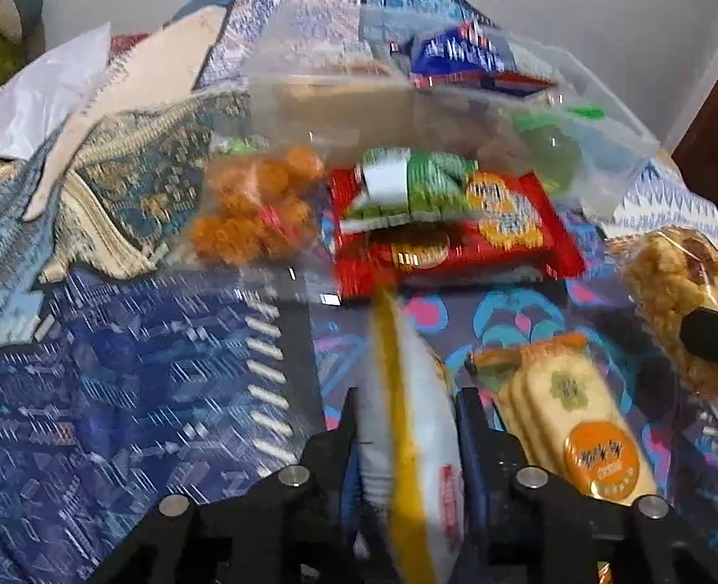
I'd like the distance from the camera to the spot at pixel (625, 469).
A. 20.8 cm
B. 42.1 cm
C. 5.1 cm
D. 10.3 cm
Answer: D.
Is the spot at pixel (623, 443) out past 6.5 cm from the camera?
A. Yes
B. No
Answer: A.
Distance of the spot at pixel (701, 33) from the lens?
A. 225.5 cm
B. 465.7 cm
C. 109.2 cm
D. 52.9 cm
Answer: C.
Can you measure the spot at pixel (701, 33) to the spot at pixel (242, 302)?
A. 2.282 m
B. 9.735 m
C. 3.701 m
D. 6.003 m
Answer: A.
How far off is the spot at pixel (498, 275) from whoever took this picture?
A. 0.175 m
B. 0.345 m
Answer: A.
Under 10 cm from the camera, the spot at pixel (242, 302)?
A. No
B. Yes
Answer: A.
